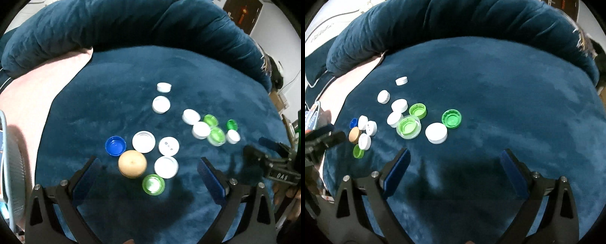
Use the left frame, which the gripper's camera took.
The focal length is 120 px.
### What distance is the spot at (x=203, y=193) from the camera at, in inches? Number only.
5.8

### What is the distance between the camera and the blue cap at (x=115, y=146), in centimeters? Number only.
16.3

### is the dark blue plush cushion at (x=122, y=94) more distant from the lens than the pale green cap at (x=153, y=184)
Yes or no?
Yes.

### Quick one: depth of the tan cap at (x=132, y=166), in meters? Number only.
0.142

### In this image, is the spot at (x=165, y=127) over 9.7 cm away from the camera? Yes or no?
Yes.

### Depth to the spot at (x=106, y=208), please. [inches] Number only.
4.8

